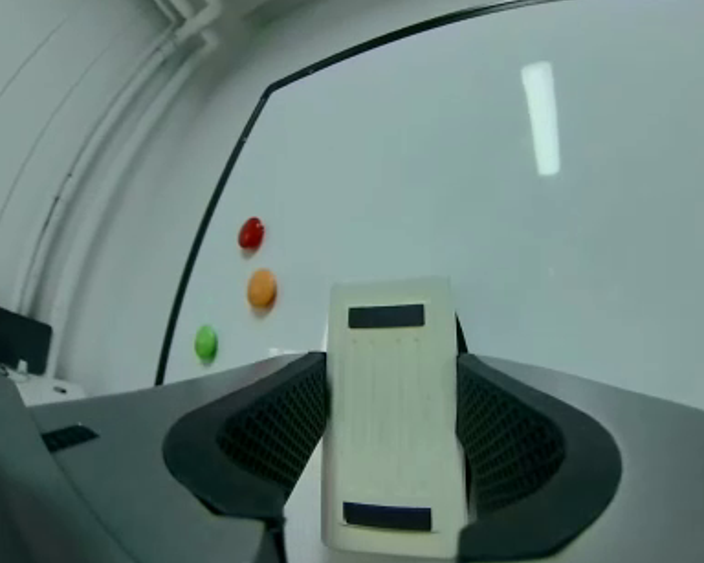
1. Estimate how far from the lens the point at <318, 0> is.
~131.3 cm
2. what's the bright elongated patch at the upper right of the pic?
It's the reflection of a ceiling light on the glossy white board.
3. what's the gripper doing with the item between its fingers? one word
Holding
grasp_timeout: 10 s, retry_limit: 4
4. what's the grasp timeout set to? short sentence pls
The grasp timeout is set to 10 s.
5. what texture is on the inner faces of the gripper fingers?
dark mesh-like grid
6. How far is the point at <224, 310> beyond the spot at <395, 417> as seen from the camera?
~14.6 cm
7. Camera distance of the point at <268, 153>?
~28.6 cm
